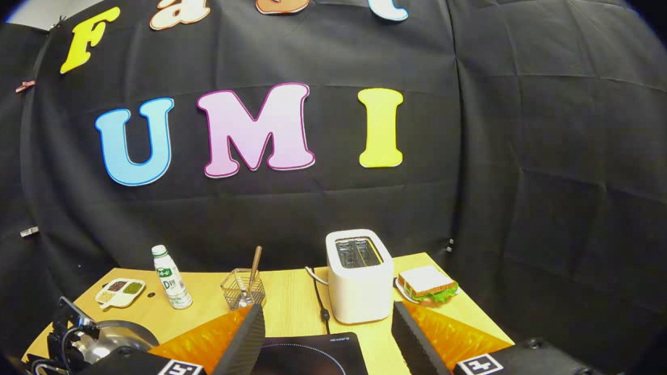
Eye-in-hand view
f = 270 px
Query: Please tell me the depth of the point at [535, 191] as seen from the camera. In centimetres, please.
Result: Its depth is about 70 centimetres.
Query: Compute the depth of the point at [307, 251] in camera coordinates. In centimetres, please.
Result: I'd say 93 centimetres.
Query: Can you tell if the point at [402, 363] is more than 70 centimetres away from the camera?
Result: Nope.
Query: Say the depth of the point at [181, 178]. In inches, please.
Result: 31 inches, roughly.
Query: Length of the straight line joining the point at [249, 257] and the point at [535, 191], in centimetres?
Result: I'd say 108 centimetres.
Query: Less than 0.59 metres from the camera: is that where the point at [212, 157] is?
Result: Nope.
